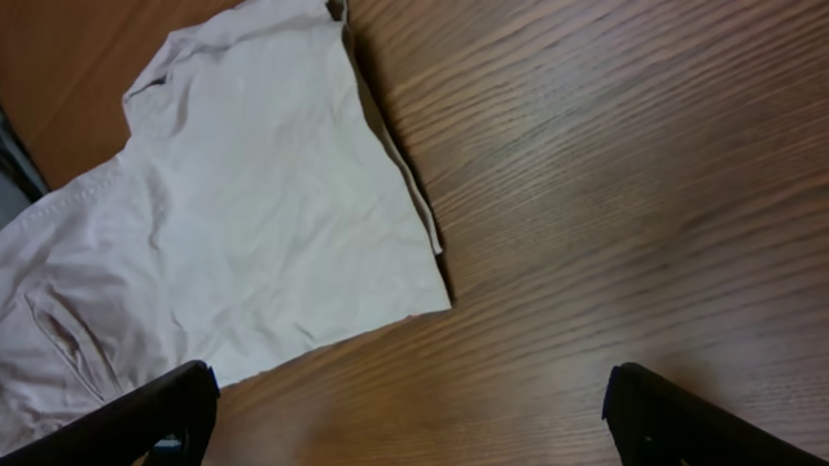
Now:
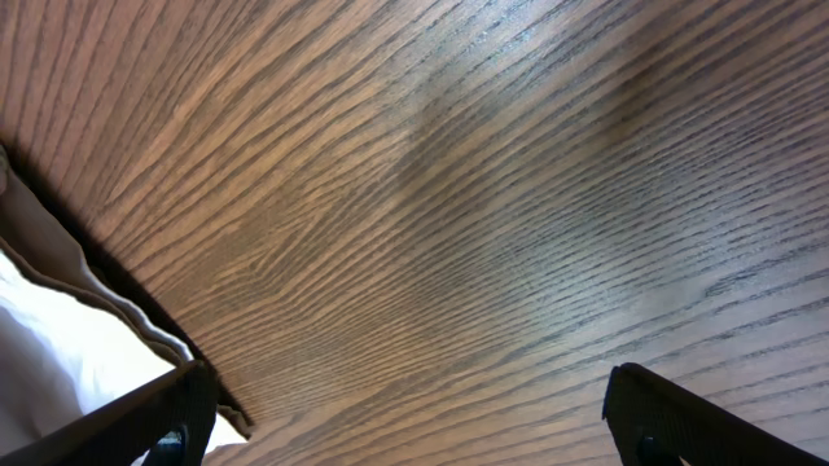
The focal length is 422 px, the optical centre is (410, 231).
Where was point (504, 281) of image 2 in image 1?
[572, 211]
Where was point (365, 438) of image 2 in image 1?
[447, 329]
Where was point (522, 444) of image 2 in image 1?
[561, 334]
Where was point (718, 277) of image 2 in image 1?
[694, 216]
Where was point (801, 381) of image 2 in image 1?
[735, 286]
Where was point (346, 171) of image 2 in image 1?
[493, 135]
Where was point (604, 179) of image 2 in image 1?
[639, 153]
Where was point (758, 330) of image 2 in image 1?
[714, 251]
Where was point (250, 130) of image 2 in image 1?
[440, 104]
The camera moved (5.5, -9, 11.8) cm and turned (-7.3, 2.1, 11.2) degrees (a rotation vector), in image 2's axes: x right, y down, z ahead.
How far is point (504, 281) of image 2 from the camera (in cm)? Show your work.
Same point in image 1: (572, 211)
Lens distortion: small
Without the rotation = (572, 211) rotated by (7.3, -2.1, -11.2) degrees = (545, 127)
Parallax in y = 127 - 281 = -154 px
Pixels from centre = 127 - 231 = -104 px
Depth = (focal length * move down - pixels from centre * move ahead) / parallax = (422 * (-9) - (-104) * 11.8) / (-154) = (-3798 - (-1227.2)) / (-154) = -2570.8 / (-154) = 16.7 cm
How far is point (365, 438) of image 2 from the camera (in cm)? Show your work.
Same point in image 1: (447, 329)
Lens distortion: small
Without the rotation = (447, 329) rotated by (7.3, -2.1, -11.2) degrees = (444, 266)
Parallax in y = 266 - 438 = -172 px
Pixels from centre = 266 - 231 = 35 px
Depth = (focal length * move down - pixels from centre * move ahead) / parallax = (422 * (-9) - 35 * 11.8) / (-172) = (-3798 - 413) / (-172) = -4211 / (-172) = 24.5 cm
